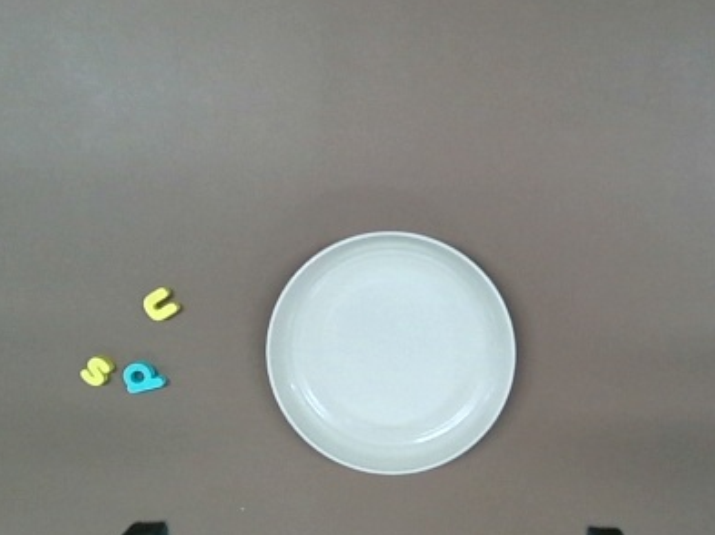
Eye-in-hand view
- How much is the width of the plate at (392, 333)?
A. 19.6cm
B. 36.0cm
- A
